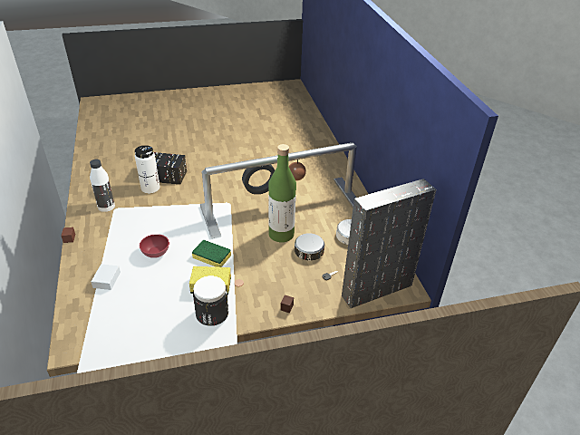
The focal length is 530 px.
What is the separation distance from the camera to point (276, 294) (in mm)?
1375

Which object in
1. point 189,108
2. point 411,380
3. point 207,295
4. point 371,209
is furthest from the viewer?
point 189,108

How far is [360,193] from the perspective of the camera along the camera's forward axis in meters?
1.724

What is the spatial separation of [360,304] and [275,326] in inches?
9.06

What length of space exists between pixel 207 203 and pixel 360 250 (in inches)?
20.88

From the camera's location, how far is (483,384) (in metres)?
0.983

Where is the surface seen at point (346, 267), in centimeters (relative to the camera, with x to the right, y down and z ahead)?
(14.0, 12.5, 130.3)

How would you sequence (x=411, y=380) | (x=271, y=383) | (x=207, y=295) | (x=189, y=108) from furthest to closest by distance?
1. (x=189, y=108)
2. (x=207, y=295)
3. (x=411, y=380)
4. (x=271, y=383)

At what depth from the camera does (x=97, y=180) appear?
5.064 feet

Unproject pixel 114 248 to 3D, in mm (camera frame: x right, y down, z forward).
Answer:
(-498, 89, 1493)

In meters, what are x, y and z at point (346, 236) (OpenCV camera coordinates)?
(0.163, 0.056, 1.510)

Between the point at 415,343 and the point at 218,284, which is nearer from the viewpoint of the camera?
the point at 415,343

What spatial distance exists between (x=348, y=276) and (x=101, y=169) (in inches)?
31.22

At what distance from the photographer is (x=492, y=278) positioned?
2.656 metres

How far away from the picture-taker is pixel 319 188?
1738mm

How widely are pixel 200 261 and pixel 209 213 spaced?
0.167 m

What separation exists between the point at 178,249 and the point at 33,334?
2.323 feet

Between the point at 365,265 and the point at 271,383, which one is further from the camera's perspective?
the point at 365,265

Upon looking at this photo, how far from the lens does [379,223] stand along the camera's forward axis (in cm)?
118.7

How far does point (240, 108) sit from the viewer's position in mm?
2148

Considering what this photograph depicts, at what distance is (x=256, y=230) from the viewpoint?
61.78 inches

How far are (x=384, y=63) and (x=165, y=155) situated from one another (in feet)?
2.517

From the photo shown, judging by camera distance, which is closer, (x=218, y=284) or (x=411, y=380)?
(x=411, y=380)
